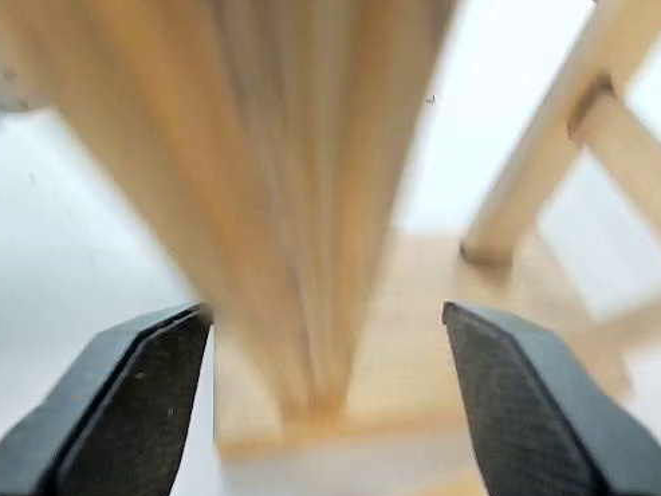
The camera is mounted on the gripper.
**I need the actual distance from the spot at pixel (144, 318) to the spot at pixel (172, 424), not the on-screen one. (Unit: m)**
Approximately 0.021 m

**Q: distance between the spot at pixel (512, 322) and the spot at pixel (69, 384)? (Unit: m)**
Approximately 0.076 m

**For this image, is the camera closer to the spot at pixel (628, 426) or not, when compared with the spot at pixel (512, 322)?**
Yes

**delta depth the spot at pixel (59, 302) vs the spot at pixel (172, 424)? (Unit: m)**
Approximately 0.189 m

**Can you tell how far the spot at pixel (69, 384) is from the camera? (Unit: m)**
Approximately 0.062 m

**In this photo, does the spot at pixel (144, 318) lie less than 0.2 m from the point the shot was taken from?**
Yes

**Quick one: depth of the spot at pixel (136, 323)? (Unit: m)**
Approximately 0.077 m

